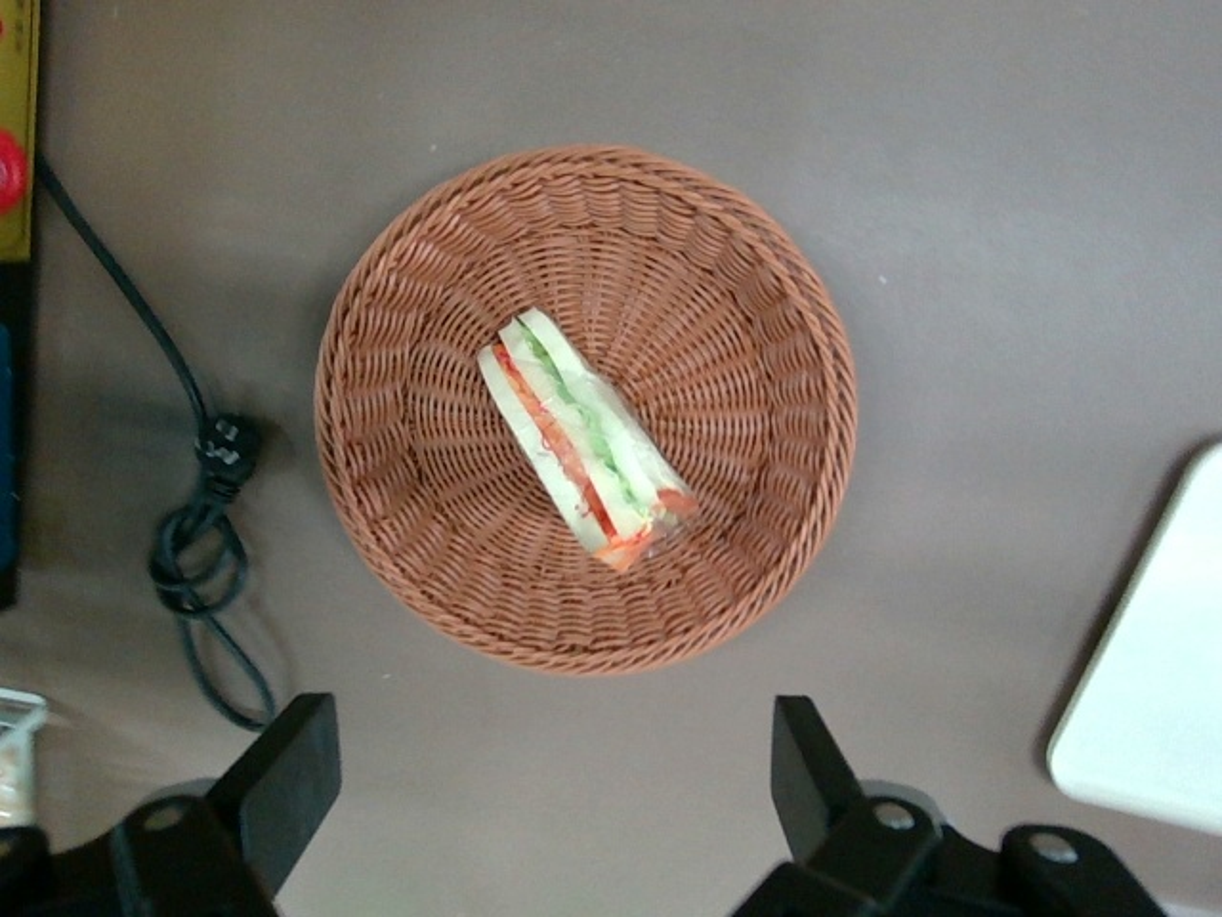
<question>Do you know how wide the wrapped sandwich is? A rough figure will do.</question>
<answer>roughly 55mm</answer>
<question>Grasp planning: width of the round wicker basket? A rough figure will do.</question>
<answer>roughly 291mm</answer>
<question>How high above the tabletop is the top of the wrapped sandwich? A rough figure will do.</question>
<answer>roughly 129mm</answer>
